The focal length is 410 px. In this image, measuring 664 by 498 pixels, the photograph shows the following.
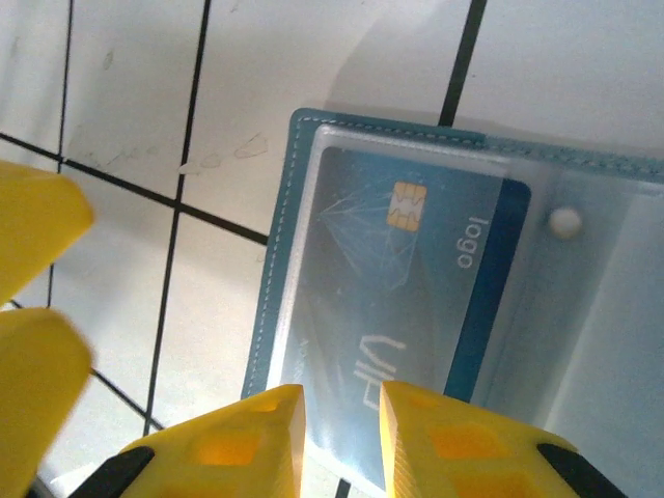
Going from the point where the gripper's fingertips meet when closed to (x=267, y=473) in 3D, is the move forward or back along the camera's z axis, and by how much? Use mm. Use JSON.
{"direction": "back", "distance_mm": 36}

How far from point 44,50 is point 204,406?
20.3 centimetres

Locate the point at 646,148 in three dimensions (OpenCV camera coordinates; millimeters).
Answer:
(64, -21, 83)

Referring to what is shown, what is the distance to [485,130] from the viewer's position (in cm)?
9.9

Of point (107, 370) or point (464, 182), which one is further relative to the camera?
point (107, 370)

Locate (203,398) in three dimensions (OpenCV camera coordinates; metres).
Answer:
(-0.051, 0.058, 0.164)

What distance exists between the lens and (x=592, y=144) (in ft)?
0.288

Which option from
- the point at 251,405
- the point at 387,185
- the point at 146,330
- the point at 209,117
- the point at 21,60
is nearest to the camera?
the point at 251,405

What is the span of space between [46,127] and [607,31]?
0.251m

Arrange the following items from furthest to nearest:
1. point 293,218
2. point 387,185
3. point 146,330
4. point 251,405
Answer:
point 146,330 → point 293,218 → point 387,185 → point 251,405

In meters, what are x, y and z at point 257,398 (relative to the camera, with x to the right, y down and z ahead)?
(-0.015, 0.029, 0.082)

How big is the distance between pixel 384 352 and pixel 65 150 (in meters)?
0.199

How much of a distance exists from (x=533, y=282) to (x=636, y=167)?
0.031m

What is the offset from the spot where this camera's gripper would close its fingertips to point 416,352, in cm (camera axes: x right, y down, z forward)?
(1.9, -0.9, 1.0)

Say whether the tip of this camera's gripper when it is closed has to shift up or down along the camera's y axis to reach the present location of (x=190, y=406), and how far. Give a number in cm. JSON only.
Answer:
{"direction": "down", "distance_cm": 2.9}

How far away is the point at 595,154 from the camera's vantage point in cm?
8.7

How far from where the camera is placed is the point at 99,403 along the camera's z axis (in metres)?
0.209

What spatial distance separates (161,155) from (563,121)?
144 millimetres

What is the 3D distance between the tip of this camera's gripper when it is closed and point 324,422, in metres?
0.033

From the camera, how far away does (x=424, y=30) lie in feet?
0.347

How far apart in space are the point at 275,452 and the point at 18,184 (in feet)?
0.334

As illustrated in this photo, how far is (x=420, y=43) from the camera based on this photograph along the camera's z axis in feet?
0.350

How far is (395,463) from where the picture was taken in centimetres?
7.3

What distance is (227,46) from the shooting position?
0.471 ft

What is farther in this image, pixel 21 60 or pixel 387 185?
pixel 21 60

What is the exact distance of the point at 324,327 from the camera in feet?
0.390
